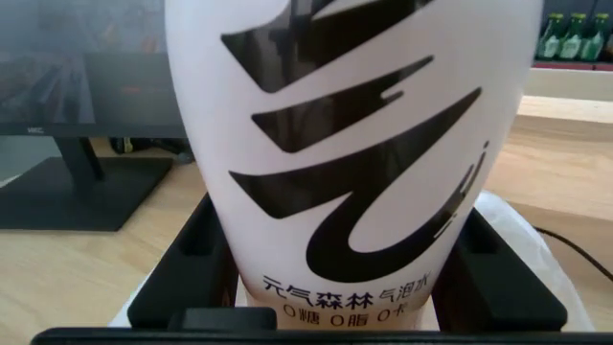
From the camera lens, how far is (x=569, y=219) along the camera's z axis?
364 millimetres

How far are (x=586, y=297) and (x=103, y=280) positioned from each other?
18.33 inches

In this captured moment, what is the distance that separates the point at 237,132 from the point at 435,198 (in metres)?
0.04

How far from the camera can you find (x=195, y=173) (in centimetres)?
49.5

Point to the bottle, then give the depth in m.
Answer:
(350,164), 0.054 m

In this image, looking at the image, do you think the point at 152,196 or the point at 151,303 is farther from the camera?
the point at 152,196

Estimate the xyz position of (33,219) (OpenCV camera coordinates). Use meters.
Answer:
(-0.356, 0.063, 0.406)

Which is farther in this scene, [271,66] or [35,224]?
[35,224]

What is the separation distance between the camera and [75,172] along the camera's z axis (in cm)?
45.5

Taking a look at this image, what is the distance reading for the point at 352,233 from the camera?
0.06 meters

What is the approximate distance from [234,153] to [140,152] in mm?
559

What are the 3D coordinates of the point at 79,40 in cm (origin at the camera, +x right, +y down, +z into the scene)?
(-26.1, -15.3, 35.8)

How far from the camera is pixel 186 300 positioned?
64mm

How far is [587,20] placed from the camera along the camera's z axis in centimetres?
121.0

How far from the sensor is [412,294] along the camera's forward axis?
3.02 inches

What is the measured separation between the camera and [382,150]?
0.05 meters

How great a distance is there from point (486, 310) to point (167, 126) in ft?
1.25
